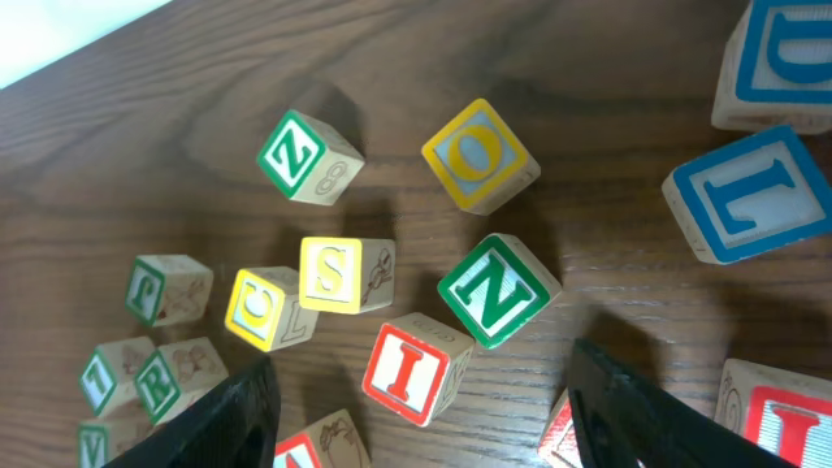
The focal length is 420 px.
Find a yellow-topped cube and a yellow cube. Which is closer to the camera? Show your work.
Yellow-topped cube: pixel (345, 264), depth: about 17.0 cm
Yellow cube: pixel (481, 161), depth: about 14.7 cm
Comparison: 14.7 < 17.0
Answer: yellow cube
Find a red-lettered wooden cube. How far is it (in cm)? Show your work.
Pixel: (423, 351)
Opposite edges: (396, 413), (435, 322)
Size in the image = sqrt((435 - 396)^2 + (413 - 322)^2) = 99 px
Actual size: about 3.8 cm
Depth = focal length * actual size / size in the image = 420 * 3.8 / 99 = 16.1 cm
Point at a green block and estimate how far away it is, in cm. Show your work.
Pixel: (495, 294)
Opposite edges: (468, 254), (526, 321)
Size in the image = sqrt((526 - 468)^2 + (321 - 254)^2) = 89 px
Actual size: about 2.9 cm
Depth = focal length * actual size / size in the image = 420 * 2.9 / 89 = 13.7 cm
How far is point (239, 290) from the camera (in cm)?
19.4
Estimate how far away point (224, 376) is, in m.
0.23
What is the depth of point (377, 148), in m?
0.20
